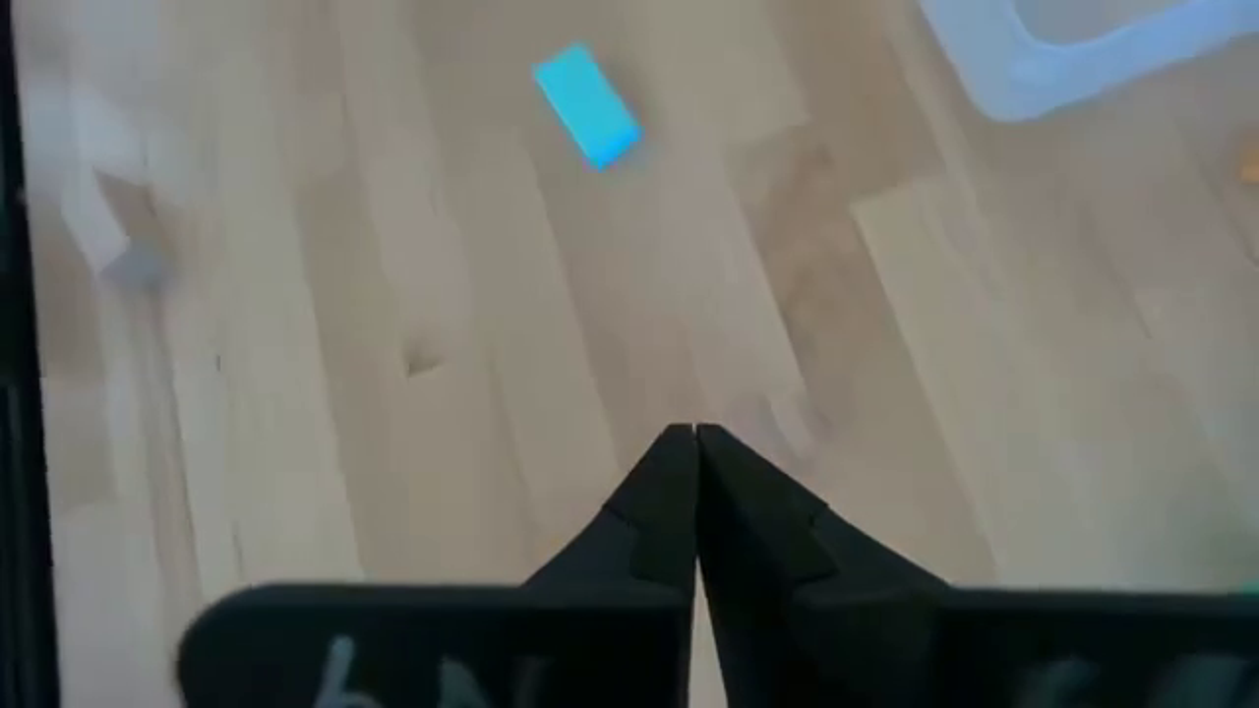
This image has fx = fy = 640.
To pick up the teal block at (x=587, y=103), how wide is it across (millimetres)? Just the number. 32
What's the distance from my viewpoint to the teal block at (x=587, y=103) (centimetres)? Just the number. 31.9
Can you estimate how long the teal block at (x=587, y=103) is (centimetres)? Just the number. 6.4
